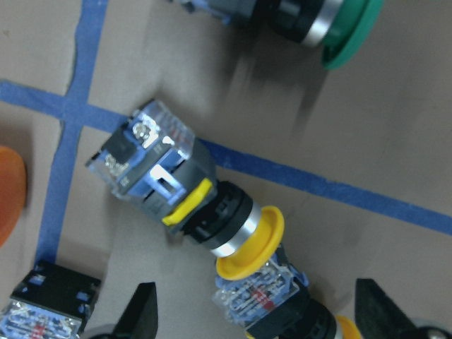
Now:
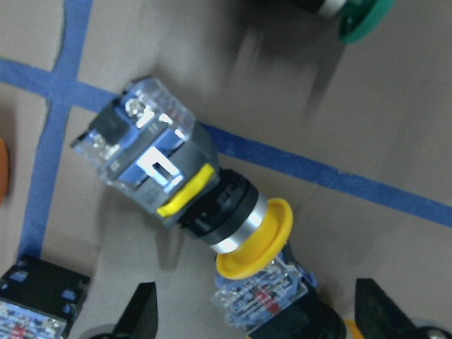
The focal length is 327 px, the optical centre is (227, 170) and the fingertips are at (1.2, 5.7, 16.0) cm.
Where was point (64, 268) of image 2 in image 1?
[77, 272]
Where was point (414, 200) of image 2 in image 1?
[398, 205]
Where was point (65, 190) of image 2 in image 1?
[77, 201]
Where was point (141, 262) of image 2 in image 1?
[148, 265]
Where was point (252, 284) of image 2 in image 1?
[249, 284]
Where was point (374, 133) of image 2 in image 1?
[358, 145]
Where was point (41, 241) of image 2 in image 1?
[56, 247]
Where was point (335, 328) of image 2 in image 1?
[326, 323]
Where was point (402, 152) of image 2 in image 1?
[384, 161]
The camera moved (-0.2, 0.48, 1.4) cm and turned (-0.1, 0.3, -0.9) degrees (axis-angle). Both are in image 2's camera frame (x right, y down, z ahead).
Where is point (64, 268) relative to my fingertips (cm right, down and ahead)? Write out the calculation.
In image 1: (77, 272)
Lens distortion: small
With the camera's turn undone = (77, 272) rotated by (0.1, -0.3, 0.9) degrees = (73, 269)
Shift in x = 73 − 64 = 9 px, too small to triangulate
Estimated depth ≈ 15.5 cm
Right of the camera = (x − centre x) × depth ÷ focal length = (64 − 227) × 15.5 ÷ 327 = -7.7 cm
Down from the camera = (y − centre y) × depth ÷ focal length = (268 − 170) × 15.5 ÷ 327 = 4.6 cm
Offset = (right, down, depth) − fingertips = (-7.7, 4.6, 15.5) − (1.2, 5.7, 16.0) = (-8.9, -1.1, -0.5) cm
Is that point where the fingertips would close? no
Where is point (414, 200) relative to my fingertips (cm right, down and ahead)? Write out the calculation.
In image 1: (398, 205)
Lens distortion: small
With the camera's turn undone = (398, 205) rotated by (0.1, -0.3, 0.9) degrees = (395, 207)
Shift in x = 395 − 414 = -19 px
Pixels from centre = 395 − 227 = 168 px
Depth = (focal length × move right − pixels from centre × move ahead) ÷ shift = (327 × (-0.2) − 168 × 1.4) ÷ (-19) = (-65.4 − 235.2) ÷ (-19) = -300.6 ÷ (-19) = 15.8 cm
Right of the camera = (x − centre x) × depth ÷ focal length = (414 − 227) × 15.8 ÷ 327 = 9.0 cm
Down from the camera = (y − centre y) × depth ÷ focal length = (200 − 170) × 15.8 ÷ 327 = 1.4 cm
Offset = (right, down, depth) − fingertips = (9.0, 1.4, 15.8) − (1.2, 5.7, 16.0) = (7.8, -4.3, -0.2) cm
Is that point where the fingertips would close? no
